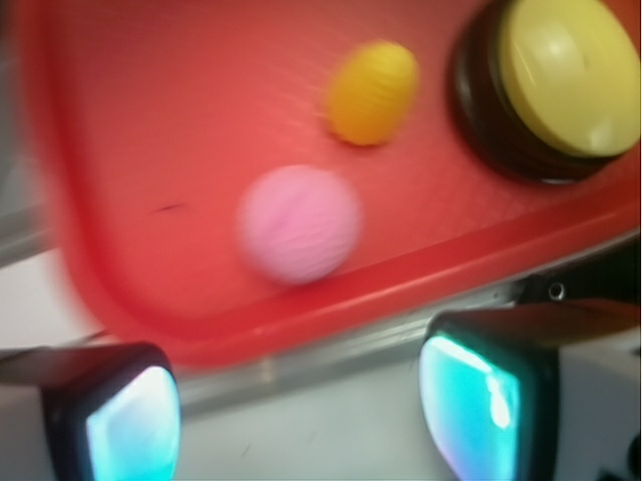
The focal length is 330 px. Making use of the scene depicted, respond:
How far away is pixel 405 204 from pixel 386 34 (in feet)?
0.273

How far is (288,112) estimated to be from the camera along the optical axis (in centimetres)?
15.8

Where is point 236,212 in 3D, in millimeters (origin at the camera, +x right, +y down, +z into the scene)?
(-32, -15, 156)

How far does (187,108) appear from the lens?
0.159 meters

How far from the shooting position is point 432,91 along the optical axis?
0.510ft

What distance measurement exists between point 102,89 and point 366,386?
0.193 metres

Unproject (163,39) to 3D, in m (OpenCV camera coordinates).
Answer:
(-0.071, -0.103, 0.158)

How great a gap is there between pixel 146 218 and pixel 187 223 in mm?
20

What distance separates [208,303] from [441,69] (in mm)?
160

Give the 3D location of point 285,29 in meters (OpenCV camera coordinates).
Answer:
(-0.010, -0.106, 0.157)

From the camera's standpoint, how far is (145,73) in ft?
0.520

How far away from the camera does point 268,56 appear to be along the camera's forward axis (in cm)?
15.8

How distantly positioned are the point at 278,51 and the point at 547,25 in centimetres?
11.7

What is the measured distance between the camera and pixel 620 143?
12.2 centimetres

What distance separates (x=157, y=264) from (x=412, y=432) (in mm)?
144

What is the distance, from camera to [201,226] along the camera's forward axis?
157mm

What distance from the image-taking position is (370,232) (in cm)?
15.5

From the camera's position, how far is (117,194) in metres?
0.159
